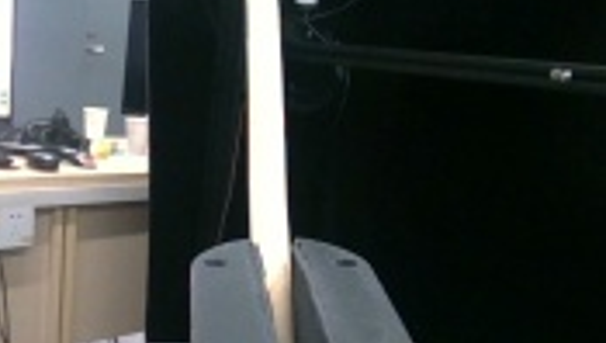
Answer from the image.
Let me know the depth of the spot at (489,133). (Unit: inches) Approx. 50.2in
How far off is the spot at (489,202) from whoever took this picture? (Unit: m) Approx. 1.276m
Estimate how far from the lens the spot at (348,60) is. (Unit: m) Approx. 1.423m
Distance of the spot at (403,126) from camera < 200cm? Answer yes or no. Yes
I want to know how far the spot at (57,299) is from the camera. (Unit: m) Approx. 1.618m
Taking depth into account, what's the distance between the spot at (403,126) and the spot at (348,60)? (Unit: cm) Approx. 15.8cm
